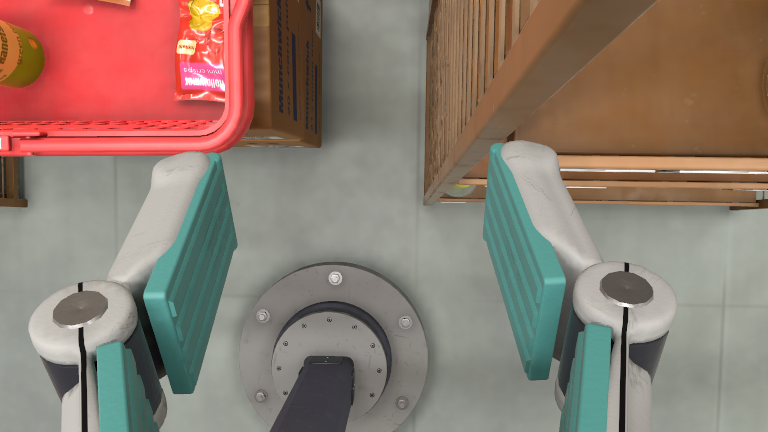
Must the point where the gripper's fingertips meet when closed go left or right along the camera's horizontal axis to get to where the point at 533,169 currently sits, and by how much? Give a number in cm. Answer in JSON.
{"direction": "right", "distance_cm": 3.4}

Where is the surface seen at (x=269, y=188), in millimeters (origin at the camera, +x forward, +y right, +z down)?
(1288, -221, -53)

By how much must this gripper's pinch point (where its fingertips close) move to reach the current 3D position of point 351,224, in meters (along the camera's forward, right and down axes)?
(1.152, -0.058, 0.014)

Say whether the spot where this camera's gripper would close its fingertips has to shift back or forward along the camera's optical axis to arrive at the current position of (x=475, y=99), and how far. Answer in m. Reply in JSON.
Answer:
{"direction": "forward", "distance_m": 0.273}

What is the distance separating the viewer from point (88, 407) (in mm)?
86

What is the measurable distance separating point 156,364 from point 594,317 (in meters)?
0.075

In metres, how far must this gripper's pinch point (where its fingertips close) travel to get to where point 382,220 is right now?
1.149

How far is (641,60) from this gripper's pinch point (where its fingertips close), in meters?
0.230

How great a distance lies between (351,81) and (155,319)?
1195 millimetres

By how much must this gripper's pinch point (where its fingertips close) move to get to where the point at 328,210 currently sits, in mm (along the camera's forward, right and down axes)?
(1151, -102, -13)

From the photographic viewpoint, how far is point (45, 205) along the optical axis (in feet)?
4.282

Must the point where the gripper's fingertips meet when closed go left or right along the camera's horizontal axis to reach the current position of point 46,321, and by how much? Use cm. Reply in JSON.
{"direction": "left", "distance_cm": 4.4}

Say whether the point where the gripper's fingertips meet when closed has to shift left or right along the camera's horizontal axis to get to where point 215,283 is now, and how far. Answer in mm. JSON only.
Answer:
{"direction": "left", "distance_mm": 28}

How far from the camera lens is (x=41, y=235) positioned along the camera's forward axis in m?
1.309

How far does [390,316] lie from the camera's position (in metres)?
1.251

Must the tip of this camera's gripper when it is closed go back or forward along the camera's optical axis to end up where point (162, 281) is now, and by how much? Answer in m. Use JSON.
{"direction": "back", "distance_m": 0.031}

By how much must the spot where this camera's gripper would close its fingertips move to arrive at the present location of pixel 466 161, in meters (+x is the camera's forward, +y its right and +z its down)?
(0.304, 0.060, -0.038)

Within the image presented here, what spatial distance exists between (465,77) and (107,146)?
0.284 metres

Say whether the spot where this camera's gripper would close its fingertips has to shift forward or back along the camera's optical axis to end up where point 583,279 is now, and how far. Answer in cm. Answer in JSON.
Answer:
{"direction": "back", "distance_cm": 3.4}

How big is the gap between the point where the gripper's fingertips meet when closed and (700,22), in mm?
250
